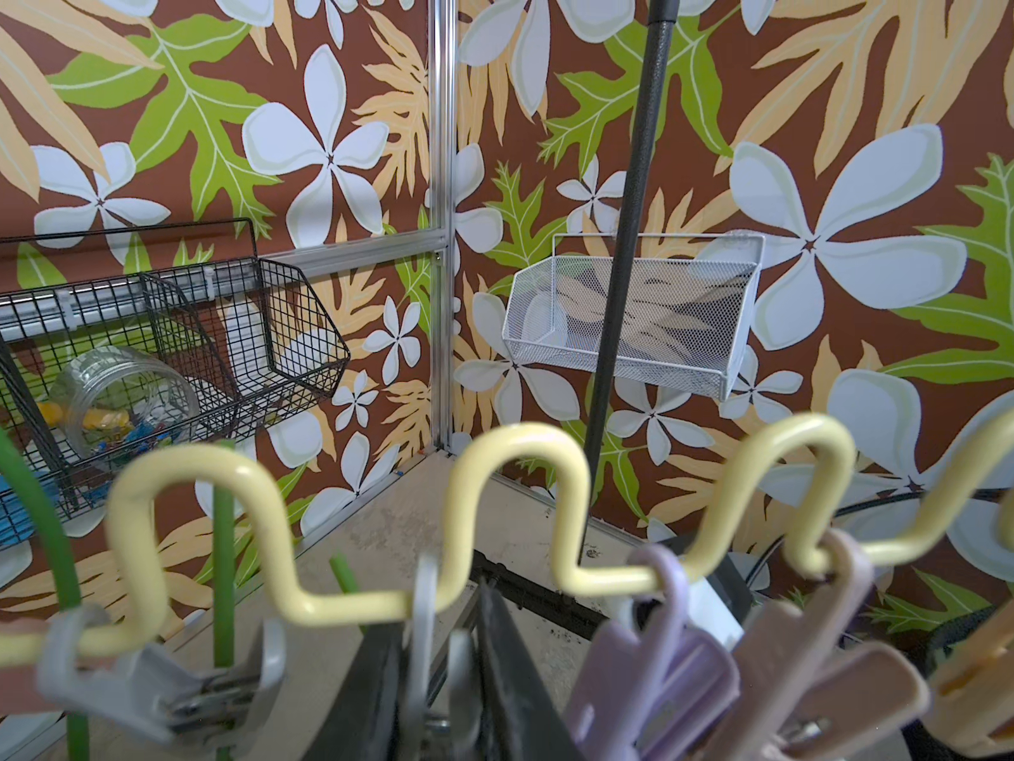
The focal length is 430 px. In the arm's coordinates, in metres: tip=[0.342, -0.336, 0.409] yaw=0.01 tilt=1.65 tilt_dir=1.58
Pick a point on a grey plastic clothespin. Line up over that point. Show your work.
Grey plastic clothespin: pixel (424, 612)
Where the gripper would land: (445, 615)
Error right in the picture ~ -0.004 m
Error up in the picture ~ -0.010 m
Picture right, in the arm's axes = (cos(yaw), sin(yaw)) = (cos(0.01), sin(0.01)) = (1.000, 0.010)
Picture up, in the arm's axes = (-sin(yaw), cos(yaw)) = (-0.010, 1.000)
Move = error right * picture right + error up * picture up = -0.004 * (1.000, 0.010) + (-0.010) * (-0.010, 1.000) = (-0.004, -0.010) m
Goal = tip + move = (0.342, -0.336) + (-0.004, -0.010) = (0.338, -0.346) m
Length of the move = sqrt((-0.004)**2 + (-0.010)**2) = 0.011 m
Lined up to begin with (within 0.02 m)? 0.011 < 0.02, so yes
